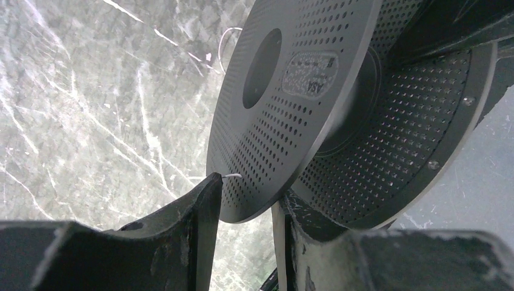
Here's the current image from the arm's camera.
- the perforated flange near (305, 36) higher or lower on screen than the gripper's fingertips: Higher
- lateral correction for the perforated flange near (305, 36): Right
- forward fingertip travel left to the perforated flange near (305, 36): 3.6 cm
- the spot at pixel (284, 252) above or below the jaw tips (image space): Below
